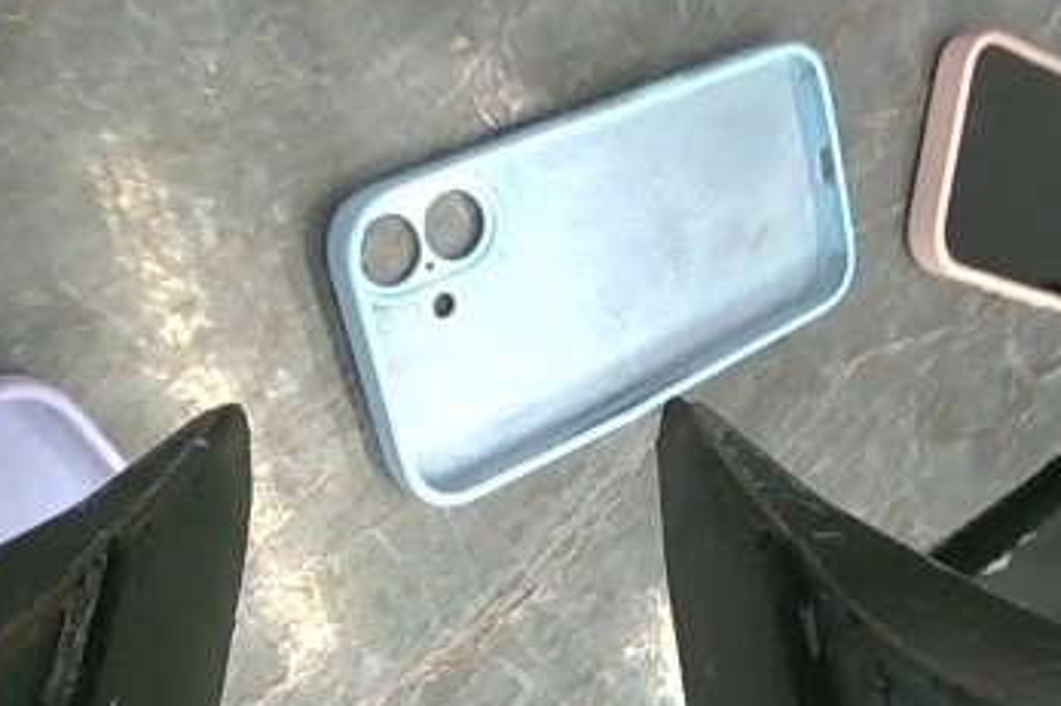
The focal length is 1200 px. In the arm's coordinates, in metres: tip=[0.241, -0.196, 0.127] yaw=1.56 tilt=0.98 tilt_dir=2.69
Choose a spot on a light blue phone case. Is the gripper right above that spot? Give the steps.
Light blue phone case: pixel (665, 221)
Where the gripper would land: (166, 366)
Gap right in the image ~ 0.130 m
Gap up in the image ~ 0.030 m
Image right, in the arm's axes = (cos(yaw), sin(yaw)) = (cos(1.56), sin(1.56)) = (0.011, 1.000)
Image up, in the arm's axes = (-sin(yaw), cos(yaw)) = (-1.000, 0.011)
Move = gap right * image right + gap up * image up = 0.130 * (0.011, 1.000) + 0.030 * (-1.000, 0.011) = (-0.029, 0.130) m
New position = tip + move = (0.241, -0.196) + (-0.029, 0.130) = (0.212, -0.066) m
Length of the move = sqrt((-0.029)**2 + 0.130**2) = 0.133 m
Lined up (within 0.02 m)? 0.133 >= 0.02, so no
